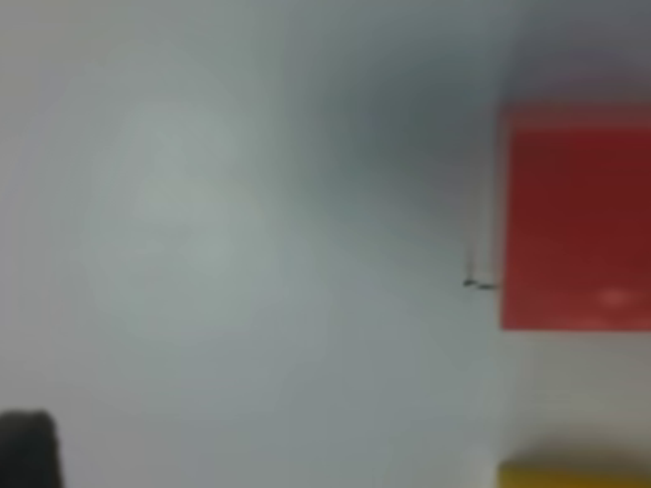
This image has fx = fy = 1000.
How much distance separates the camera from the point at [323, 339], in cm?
around 23.6cm
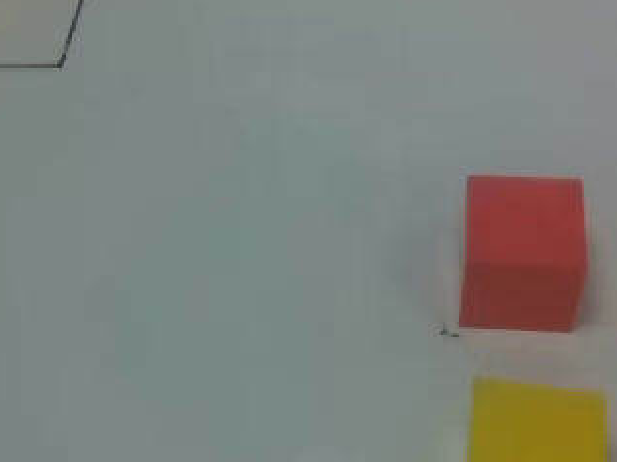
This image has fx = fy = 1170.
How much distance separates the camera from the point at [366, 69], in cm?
around 48.1cm
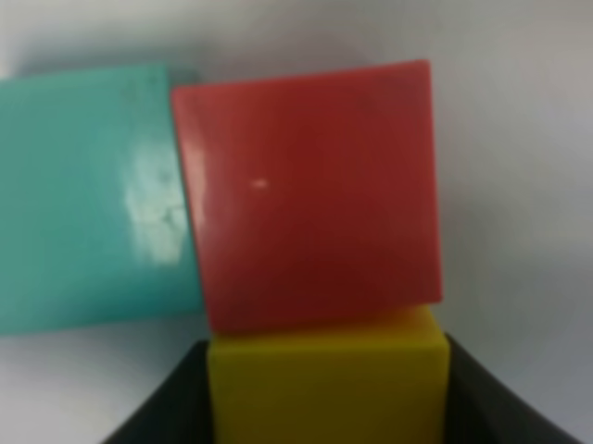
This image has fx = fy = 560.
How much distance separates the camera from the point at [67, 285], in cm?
around 10.2cm
